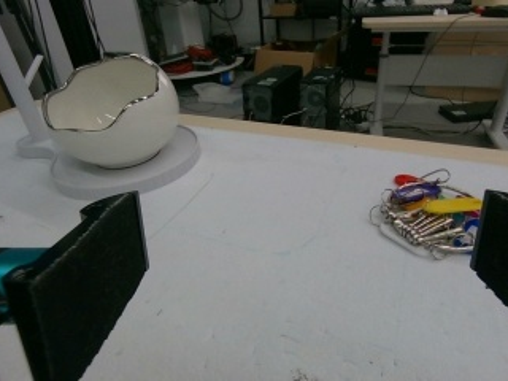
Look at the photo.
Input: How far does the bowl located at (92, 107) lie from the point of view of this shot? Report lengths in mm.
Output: 405
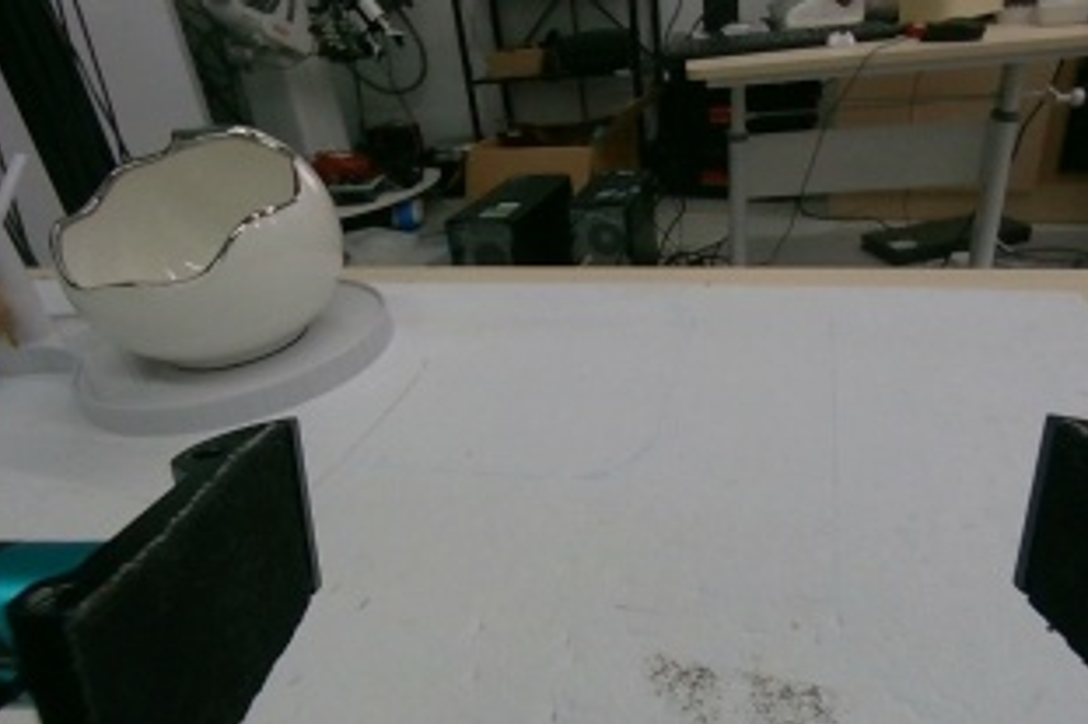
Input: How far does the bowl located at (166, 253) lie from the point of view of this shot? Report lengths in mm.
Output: 424
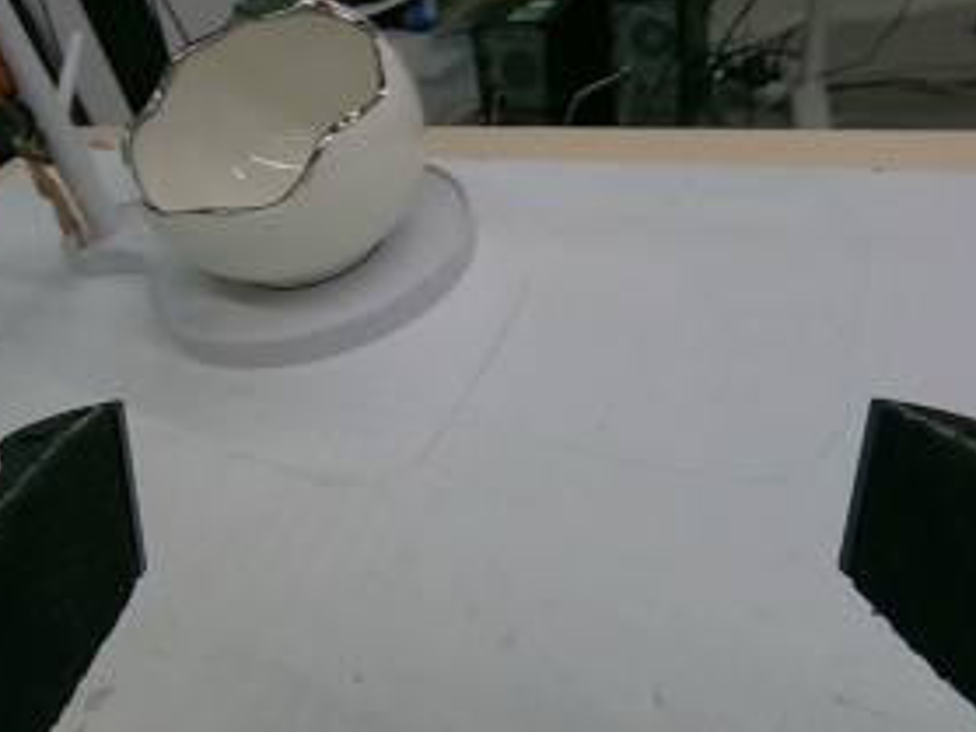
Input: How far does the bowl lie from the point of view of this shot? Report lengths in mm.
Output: 389
